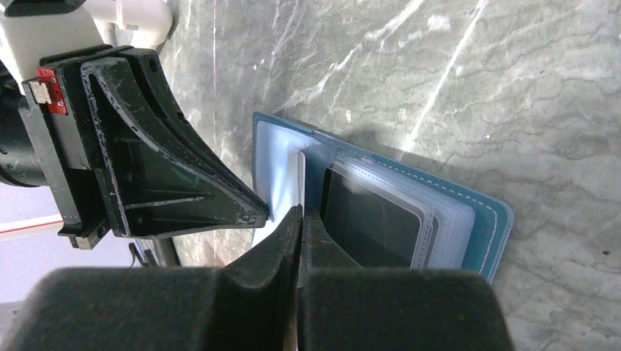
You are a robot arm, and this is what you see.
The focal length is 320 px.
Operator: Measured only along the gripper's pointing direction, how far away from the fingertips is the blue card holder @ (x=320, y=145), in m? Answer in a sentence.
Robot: Looking down the gripper's axis, the fingertips are behind the blue card holder @ (x=320, y=145) by 0.030 meters.
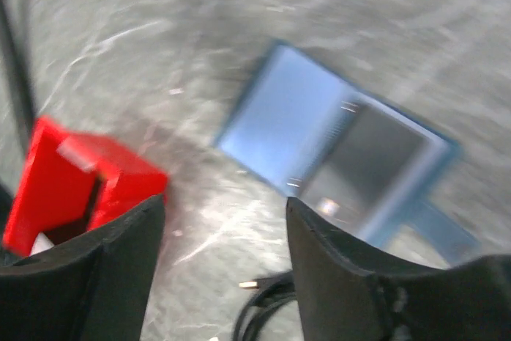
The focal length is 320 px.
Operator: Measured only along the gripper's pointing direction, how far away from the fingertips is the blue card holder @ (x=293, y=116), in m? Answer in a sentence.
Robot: Looking down the gripper's axis, the fingertips are behind the blue card holder @ (x=293, y=116) by 0.101 meters.
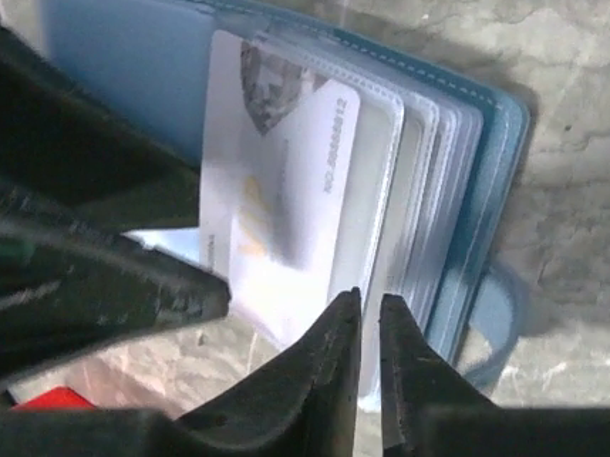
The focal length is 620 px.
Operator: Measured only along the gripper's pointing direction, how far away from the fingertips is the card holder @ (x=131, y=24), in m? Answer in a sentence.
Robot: Looking down the gripper's axis, the fingertips are behind the card holder @ (x=131, y=24) by 0.074 meters.
